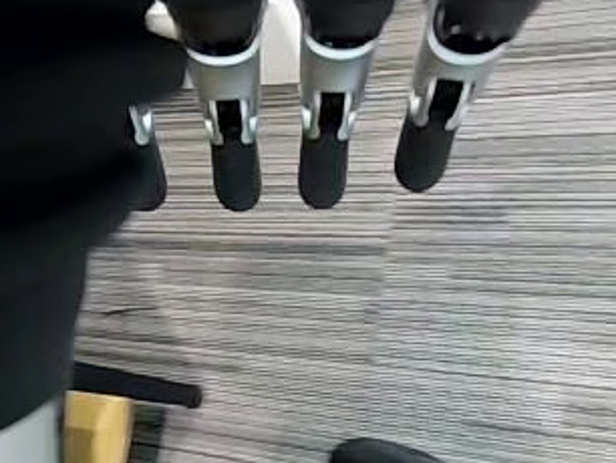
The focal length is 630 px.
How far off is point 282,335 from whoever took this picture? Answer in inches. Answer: Roughly 24.6in.
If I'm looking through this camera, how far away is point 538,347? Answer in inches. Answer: Roughly 22.5in.
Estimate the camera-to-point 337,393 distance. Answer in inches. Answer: Roughly 23.4in.
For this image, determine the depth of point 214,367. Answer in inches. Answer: Roughly 24.8in.
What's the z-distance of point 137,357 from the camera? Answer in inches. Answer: Roughly 25.9in.
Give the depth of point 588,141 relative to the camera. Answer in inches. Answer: Roughly 24.7in.
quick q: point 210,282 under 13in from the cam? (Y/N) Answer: N.
